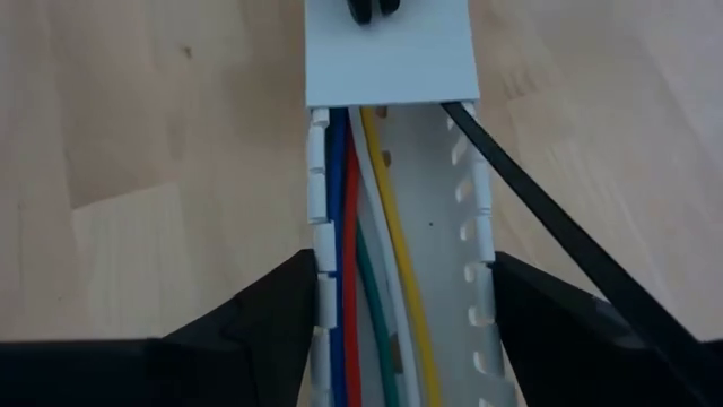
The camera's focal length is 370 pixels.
- distance from camera to the point at <419, 235>: 13.9 centimetres
- deeper object, the point at <514, 231> vs the point at <477, 252>: the point at <514, 231>
- the point at <8, 91> depth (from camera): 15.5 centimetres
- closer: the point at <226, 68> or the point at <379, 267>: the point at <379, 267>
- spatial distance the point at <8, 91> to the point at <379, 267>: 17.3 centimetres
- est. distance the point at <419, 235> to the point at <477, 252>: 4.1 centimetres
